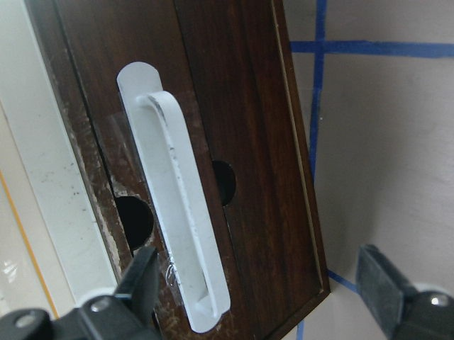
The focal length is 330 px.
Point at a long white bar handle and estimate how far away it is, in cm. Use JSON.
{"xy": [153, 111], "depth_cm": 20.8}
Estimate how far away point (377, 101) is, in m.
0.260
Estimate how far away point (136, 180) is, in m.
0.222
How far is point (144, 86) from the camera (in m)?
0.220
